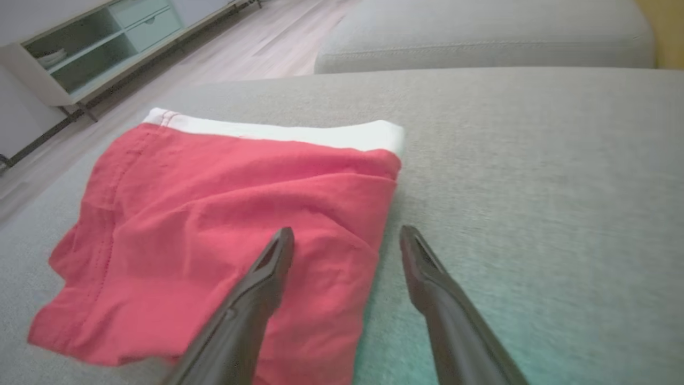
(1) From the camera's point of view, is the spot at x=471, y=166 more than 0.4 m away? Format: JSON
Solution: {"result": false}
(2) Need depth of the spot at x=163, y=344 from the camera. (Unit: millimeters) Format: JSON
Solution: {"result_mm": 105}
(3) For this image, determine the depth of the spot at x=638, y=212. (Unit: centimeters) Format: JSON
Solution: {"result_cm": 12.6}
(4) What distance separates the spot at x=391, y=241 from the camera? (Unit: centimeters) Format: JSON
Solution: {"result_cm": 14.8}
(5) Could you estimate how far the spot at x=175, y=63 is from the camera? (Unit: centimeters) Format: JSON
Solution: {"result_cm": 198.1}
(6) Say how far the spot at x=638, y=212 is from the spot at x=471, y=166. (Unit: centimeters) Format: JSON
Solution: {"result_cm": 8.5}
